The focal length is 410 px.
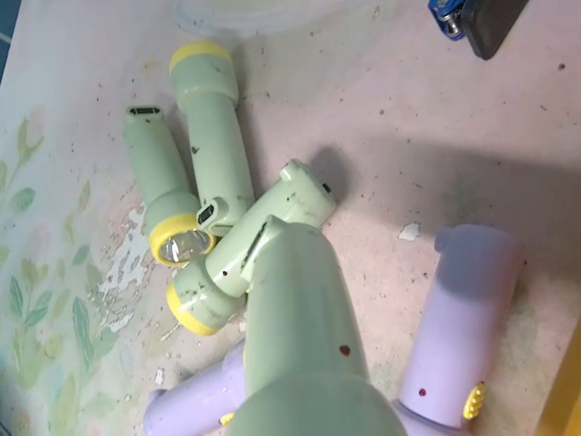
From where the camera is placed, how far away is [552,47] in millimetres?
216

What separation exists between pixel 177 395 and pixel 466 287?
192mm

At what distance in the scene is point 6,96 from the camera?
0.56m

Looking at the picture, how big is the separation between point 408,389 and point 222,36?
29.3 cm

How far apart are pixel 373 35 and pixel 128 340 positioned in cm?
29.3

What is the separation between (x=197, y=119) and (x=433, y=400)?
225mm

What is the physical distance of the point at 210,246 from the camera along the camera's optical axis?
271mm

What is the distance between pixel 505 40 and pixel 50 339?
1.485 feet

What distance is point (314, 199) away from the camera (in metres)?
0.24

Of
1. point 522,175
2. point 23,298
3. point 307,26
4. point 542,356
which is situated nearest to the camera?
point 542,356

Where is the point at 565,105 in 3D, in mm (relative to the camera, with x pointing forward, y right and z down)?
(206, 139, -51)

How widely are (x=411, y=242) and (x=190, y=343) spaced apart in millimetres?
183

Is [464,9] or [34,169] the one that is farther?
[34,169]

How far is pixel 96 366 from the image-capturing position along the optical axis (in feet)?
1.20

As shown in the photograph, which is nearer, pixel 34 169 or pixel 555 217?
pixel 555 217

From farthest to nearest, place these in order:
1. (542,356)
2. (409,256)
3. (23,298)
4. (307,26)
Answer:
(23,298), (307,26), (409,256), (542,356)

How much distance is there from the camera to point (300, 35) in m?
0.31

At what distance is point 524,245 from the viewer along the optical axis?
0.660ft

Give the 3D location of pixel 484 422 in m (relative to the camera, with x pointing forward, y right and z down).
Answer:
(0.191, 0.100, 0.097)

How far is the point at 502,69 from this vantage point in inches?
8.95

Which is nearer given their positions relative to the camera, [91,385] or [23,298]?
[91,385]

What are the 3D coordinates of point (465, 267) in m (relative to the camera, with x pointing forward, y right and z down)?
(0.183, 0.082, 0.022)

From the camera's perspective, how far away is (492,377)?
0.636 feet
